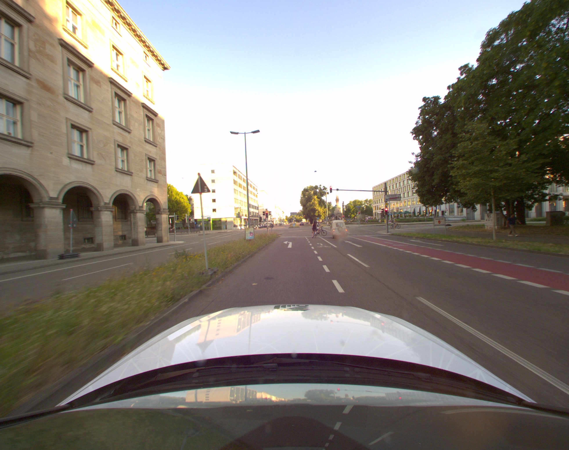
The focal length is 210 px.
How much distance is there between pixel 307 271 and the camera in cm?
673

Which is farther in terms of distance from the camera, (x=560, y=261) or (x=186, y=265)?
(x=560, y=261)

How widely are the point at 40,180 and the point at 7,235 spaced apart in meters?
4.68

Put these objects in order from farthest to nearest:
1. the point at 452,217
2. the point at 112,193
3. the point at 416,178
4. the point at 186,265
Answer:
the point at 452,217
the point at 416,178
the point at 112,193
the point at 186,265

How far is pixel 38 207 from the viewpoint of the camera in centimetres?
1261

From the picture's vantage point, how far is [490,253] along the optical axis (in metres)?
9.60

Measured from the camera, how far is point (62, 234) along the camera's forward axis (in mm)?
13532

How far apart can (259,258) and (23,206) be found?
57.5 feet

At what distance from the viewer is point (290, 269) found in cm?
701

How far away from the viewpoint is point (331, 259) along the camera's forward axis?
8.76 m

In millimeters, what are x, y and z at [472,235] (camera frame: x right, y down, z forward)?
(14034, 876, 16238)

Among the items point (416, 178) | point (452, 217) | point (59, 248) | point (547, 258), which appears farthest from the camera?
point (452, 217)

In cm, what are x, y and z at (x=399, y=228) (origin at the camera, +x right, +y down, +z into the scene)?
(1859, 72, 3554)

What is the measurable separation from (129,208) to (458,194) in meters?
29.5

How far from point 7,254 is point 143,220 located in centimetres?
846

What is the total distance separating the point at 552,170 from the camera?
1718 centimetres

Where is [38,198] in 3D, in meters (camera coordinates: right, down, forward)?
(-14.87, -1.51, 12.65)

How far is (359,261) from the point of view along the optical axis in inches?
328

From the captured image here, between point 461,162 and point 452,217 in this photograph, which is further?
point 452,217

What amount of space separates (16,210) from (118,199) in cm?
827

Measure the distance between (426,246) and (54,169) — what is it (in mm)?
23019

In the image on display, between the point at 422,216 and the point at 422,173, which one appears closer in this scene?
the point at 422,173

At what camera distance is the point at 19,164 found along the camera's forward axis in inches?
454
